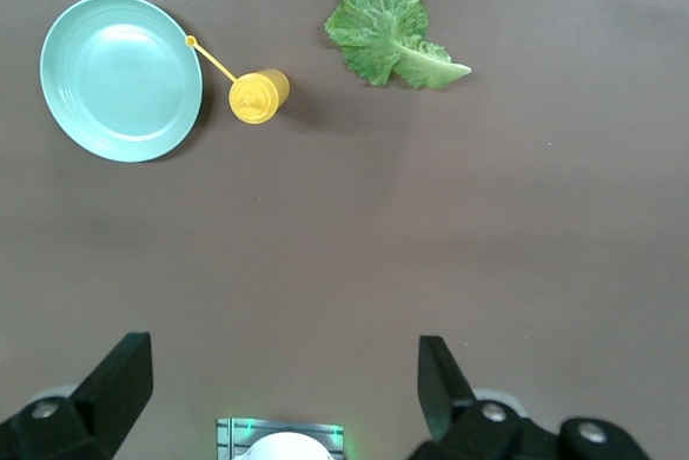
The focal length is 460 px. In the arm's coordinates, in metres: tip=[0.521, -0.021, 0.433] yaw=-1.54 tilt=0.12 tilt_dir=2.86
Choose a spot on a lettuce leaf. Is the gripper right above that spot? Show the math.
Lettuce leaf: at (393, 32)
Where the gripper would land: (320, 148)
Gap right in the image ~ 0.087 m
Gap up in the image ~ 0.140 m
Image right, in the arm's axes = (cos(yaw), sin(yaw)) = (cos(-1.54), sin(-1.54)) = (0.031, -1.000)
Image up, in the arm's axes = (-sin(yaw), cos(yaw)) = (1.000, 0.031)
Move = gap right * image right + gap up * image up = 0.087 * (0.031, -1.000) + 0.140 * (1.000, 0.031) = (0.143, -0.083) m
New position = tip + move = (0.521, -0.021) + (0.143, -0.083) = (0.664, -0.104) m
Length of the move = sqrt(0.143**2 + (-0.083)**2) = 0.165 m
Lined up (within 0.02 m)? 0.165 >= 0.02, so no
